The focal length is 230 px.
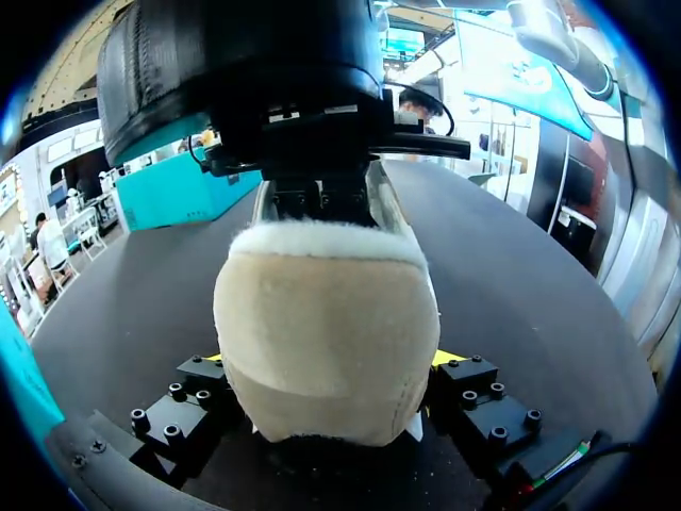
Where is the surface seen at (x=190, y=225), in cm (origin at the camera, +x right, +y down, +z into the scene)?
(-28.3, -6.9, 36.3)

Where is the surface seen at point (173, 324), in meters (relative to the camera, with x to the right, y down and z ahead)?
(-0.154, 0.059, 0.164)

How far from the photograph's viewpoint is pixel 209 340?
0.15m

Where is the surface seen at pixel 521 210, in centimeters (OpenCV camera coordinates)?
(155.3, -42.8, 139.7)

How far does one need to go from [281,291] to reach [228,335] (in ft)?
0.07

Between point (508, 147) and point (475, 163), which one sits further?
point (475, 163)

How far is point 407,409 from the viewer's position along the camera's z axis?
0.05 m

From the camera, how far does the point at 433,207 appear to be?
1.267 feet

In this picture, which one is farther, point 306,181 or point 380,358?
point 306,181

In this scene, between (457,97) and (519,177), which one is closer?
(519,177)

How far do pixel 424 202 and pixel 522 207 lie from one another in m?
1.73

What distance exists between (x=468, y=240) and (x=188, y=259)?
389mm

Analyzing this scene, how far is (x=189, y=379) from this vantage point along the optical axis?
0.06m

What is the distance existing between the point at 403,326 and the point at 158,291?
276 mm

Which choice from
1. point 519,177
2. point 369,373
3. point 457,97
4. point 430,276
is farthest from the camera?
point 457,97

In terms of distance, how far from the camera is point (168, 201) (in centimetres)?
34.5

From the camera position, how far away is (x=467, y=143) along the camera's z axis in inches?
3.12

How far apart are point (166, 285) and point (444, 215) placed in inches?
16.78

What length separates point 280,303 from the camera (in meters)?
0.05

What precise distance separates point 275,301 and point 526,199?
6.875ft

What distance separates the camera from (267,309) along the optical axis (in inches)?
1.85

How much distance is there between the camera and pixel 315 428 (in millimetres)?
49

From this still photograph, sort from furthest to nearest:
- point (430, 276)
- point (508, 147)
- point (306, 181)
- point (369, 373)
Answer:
point (508, 147) → point (430, 276) → point (306, 181) → point (369, 373)
